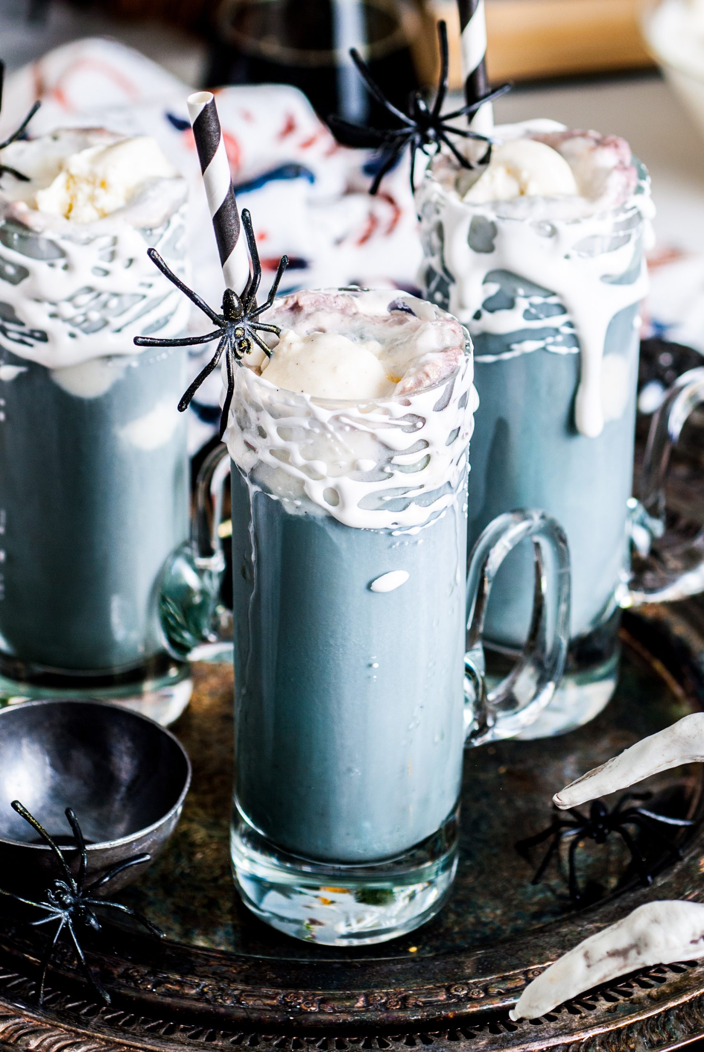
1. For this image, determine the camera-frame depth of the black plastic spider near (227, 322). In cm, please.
It's 46.2 cm away.
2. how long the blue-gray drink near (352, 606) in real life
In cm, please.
15.7 cm or so.
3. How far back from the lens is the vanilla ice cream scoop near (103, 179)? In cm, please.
I'd say 52.5 cm.
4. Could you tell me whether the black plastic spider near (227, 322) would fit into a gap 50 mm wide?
yes
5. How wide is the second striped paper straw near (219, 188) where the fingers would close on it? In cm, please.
Roughly 0.6 cm.
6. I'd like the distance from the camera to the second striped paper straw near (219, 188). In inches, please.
The second striped paper straw near (219, 188) sits about 18.4 in away.
